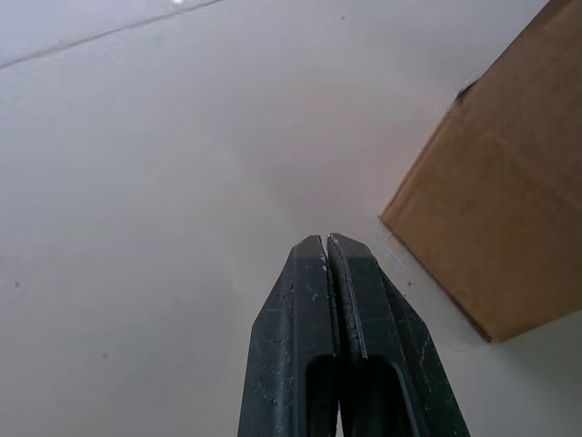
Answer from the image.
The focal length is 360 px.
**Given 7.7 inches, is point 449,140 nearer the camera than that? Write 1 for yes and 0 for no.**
1

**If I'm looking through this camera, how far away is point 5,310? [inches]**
4.4

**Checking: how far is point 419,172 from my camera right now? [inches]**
4.9

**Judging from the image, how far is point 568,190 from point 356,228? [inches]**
3.0

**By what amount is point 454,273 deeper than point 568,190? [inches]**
1.7

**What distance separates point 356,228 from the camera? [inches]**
5.9

